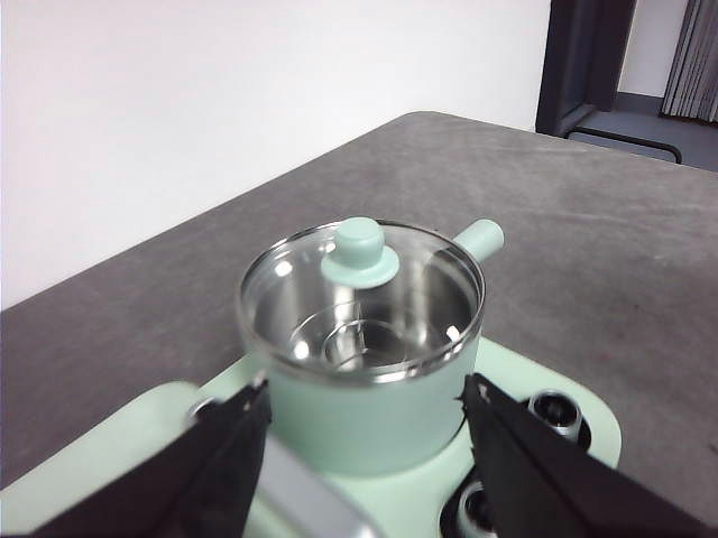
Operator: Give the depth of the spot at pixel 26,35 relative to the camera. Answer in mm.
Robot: The depth is 483 millimeters.
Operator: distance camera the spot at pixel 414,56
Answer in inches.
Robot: It's 38 inches away.
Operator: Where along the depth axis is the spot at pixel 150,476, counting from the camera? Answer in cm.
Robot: About 8 centimeters from the camera.
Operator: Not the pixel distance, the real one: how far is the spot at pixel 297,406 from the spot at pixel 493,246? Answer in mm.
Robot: approx 216 millimeters
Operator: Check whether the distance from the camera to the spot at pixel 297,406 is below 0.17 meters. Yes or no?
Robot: no
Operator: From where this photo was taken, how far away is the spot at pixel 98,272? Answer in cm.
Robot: It's 60 centimeters away.
